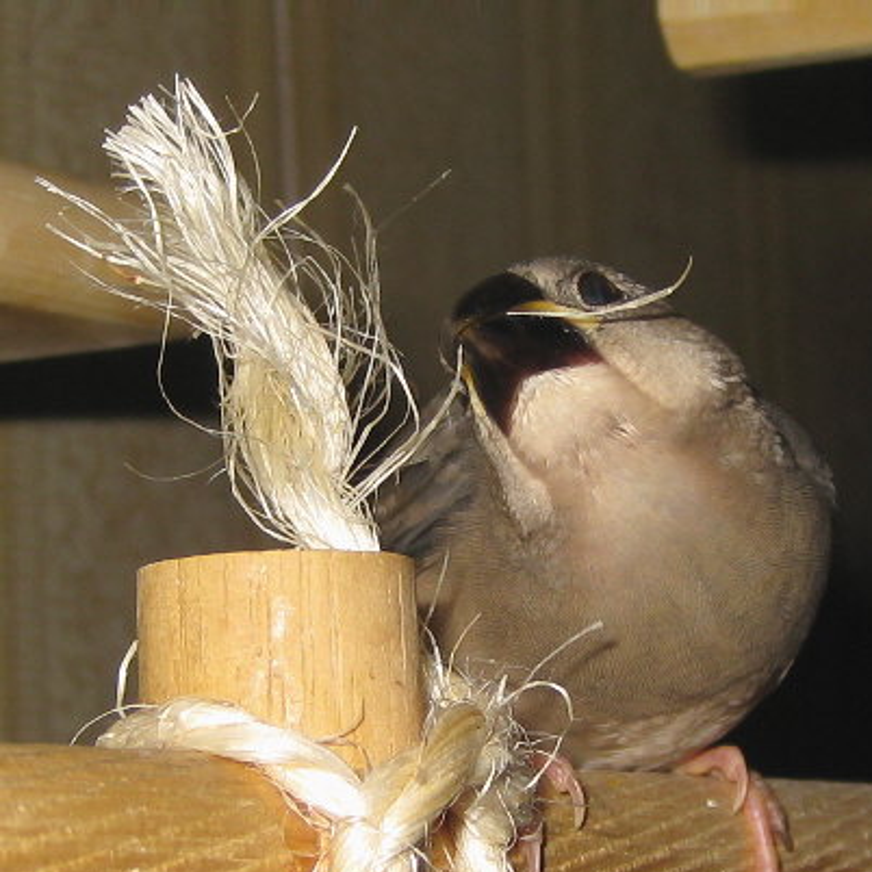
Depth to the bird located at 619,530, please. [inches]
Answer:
I'd say 8.4 inches.
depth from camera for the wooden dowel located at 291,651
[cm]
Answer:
It's roughly 14.9 centimeters from the lens.
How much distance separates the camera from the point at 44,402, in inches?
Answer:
Approximately 8.9 inches.
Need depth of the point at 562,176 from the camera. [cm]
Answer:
Somewhere near 30.3 centimeters.
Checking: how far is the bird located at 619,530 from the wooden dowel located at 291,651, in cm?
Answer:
The distance is about 6.9 centimeters.
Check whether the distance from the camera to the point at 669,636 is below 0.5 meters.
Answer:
Yes
